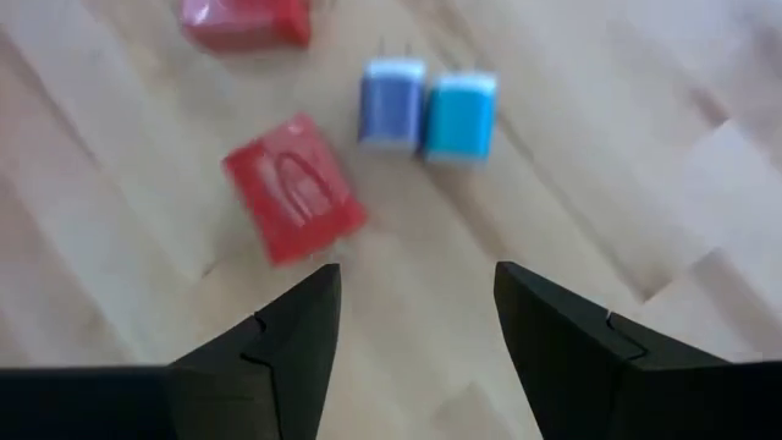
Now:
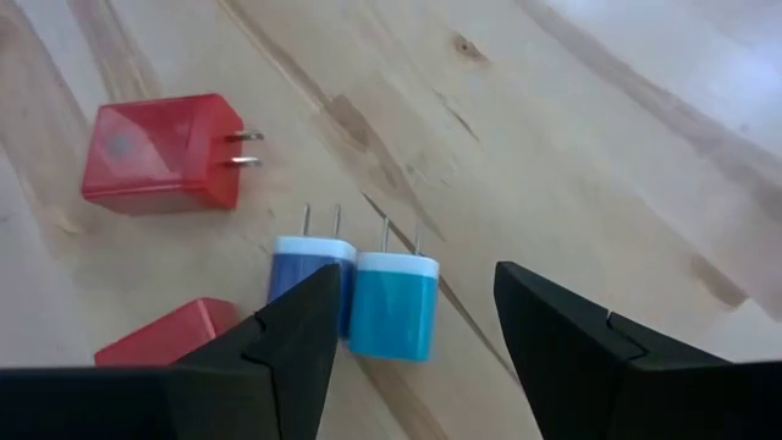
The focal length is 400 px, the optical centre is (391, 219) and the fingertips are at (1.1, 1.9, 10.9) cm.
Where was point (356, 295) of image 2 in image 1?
[431, 111]
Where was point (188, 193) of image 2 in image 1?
[277, 28]
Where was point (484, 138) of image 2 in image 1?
out of view
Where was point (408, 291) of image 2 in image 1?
[473, 108]
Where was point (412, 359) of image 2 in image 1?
[474, 157]
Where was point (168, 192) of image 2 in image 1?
[260, 27]
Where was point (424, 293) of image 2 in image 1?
[485, 110]
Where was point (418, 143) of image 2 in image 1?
out of view
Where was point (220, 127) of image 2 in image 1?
out of view
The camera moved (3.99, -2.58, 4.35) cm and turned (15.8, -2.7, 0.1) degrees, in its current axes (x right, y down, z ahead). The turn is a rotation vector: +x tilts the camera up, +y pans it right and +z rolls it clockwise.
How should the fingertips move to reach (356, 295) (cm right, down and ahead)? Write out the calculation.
Match in image 1: (431, 111)
Lens distortion: small
With the camera's turn undone = (431, 111) rotated by (-15.8, 2.7, -0.1) degrees = (448, 223)
Shift in x = 448 - 356 = 92 px
Pixels from centre = 448 - 391 = 57 px
Depth = (focal length × move right - pixels from centre × move ahead) / shift = (400 × 3.99 - 57 × 4.35) / 92 = (1596 - 247.95) / 92 = 1348.05 / 92 = 14.7 cm
Right of the camera = (x - centre x) × depth / focal length = (356 - 391) × 14.7 / 400 = -1.3 cm
Down from the camera = (y - centre y) × depth / focal length = (295 - 219) × 14.7 / 400 = 2.8 cm
Offset = (right, down, depth) - fingertips = (-1.3, 2.8, 14.7) - (1.1, 1.9, 10.9) = (-2.4, 0.9, 3.8) cm
Would closing now pinch that exact spot? no
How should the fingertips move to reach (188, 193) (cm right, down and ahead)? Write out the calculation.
Match in image 1: (277, 28)
Lens distortion: small
With the camera's turn undone = (277, 28) rotated by (-15.8, 2.7, -0.1) degrees = (306, 152)
Shift in x = 306 - 188 = 118 px
Pixels from centre = 306 - 391 = -85 px
Depth = (focal length × move right - pixels from centre × move ahead) / shift = (400 × 3.99 - (-85) × 4.35) / 118 = (1596 - (-369.75)) / 118 = 1965.75 / 118 = 16.7 cm
Right of the camera = (x - centre x) × depth / focal length = (188 - 391) × 16.7 / 400 = -8.5 cm
Down from the camera = (y - centre y) × depth / focal length = (193 - 219) × 16.7 / 400 = -1.1 cm
Offset = (right, down, depth) - fingertips = (-8.5, -1.1, 16.7) - (1.1, 1.9, 10.9) = (-9.6, -3.0, 5.8) cm
Would closing now pinch that exact spot? no
